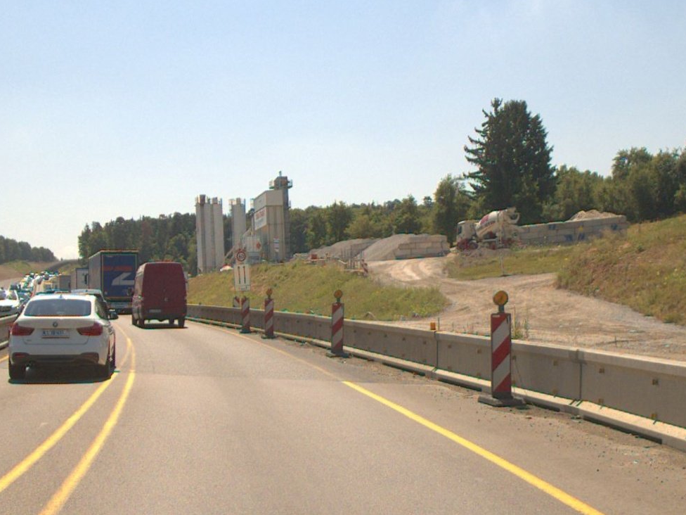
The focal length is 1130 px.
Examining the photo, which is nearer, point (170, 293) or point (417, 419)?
point (417, 419)

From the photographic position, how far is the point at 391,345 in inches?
919

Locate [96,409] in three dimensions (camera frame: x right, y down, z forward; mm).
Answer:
(-3309, 1951, 15088)

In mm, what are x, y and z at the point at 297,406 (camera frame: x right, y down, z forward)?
(-619, 1920, 15355)

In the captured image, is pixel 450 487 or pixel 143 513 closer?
pixel 143 513

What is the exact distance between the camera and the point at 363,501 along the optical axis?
837cm

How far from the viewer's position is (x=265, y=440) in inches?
469

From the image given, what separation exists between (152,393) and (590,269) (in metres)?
43.3

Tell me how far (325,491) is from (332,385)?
9.97 metres

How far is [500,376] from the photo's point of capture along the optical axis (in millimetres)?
15653

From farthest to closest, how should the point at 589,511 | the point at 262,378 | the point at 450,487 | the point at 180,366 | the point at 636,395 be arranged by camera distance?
1. the point at 180,366
2. the point at 262,378
3. the point at 636,395
4. the point at 450,487
5. the point at 589,511

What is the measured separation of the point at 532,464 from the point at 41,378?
43.1ft

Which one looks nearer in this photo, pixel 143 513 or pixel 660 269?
pixel 143 513

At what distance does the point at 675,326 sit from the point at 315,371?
2465 cm

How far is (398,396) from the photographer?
1667cm

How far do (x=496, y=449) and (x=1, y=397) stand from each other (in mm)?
8933

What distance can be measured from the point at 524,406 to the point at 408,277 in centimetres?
6378

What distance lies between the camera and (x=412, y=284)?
246 feet

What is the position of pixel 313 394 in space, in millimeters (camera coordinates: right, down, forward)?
(-438, 1976, 17122)

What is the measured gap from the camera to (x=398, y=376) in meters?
20.3

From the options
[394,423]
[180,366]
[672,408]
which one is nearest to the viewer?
[672,408]

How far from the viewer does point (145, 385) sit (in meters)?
19.0

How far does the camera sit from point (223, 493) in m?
8.71
